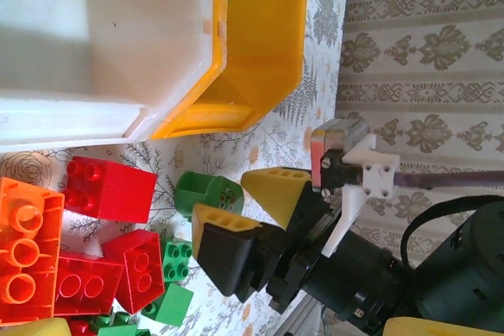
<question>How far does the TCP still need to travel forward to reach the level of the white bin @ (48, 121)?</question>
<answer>7.0 cm.</answer>
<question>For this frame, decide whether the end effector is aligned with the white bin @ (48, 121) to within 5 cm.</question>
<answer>Nope.</answer>
